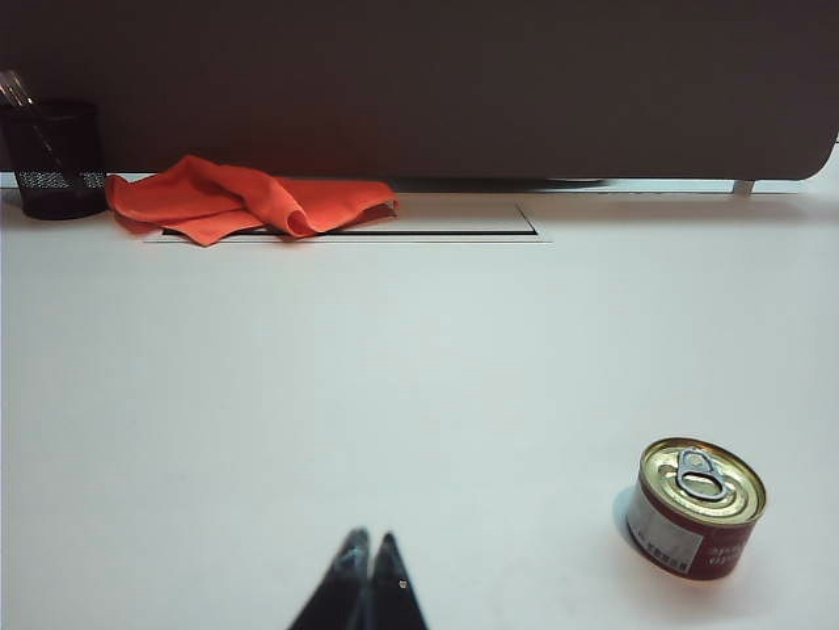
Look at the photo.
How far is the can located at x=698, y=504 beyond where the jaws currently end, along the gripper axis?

12.5 centimetres

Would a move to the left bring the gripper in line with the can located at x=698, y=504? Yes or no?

No

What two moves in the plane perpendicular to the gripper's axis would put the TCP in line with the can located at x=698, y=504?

Right 12.5 centimetres / down 11.9 centimetres

